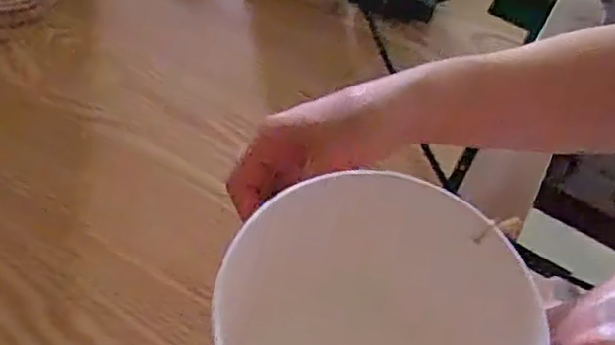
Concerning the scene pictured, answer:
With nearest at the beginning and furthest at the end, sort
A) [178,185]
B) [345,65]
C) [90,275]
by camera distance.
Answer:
[90,275]
[178,185]
[345,65]

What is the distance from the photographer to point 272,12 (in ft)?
1.979

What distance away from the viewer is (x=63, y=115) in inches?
20.76

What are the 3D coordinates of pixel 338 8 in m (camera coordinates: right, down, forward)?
(0.026, -0.143, 0.601)

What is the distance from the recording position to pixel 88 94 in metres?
0.540

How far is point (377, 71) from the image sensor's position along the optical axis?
571 millimetres

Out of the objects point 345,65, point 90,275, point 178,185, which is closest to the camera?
point 90,275

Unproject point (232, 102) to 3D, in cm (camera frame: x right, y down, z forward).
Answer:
(-6.3, -5.8, 56.1)

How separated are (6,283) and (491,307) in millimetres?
339

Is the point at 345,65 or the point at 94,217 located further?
the point at 345,65

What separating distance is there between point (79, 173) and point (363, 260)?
223mm

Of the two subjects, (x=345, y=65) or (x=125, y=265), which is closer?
(x=125, y=265)

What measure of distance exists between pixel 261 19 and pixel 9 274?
0.988 ft

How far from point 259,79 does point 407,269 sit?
8.12 inches

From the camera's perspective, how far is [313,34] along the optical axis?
59.4 cm

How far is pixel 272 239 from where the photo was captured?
0.483 m

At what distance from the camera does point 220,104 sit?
1.835 feet

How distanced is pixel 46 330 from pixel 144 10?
0.292m

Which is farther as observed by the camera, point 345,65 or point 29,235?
point 345,65

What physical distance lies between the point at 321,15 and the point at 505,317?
0.969 ft

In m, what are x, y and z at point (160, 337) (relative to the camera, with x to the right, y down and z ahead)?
(-0.099, 0.110, 0.445)

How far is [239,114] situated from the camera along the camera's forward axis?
1.816 ft

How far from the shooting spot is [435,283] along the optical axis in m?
0.491
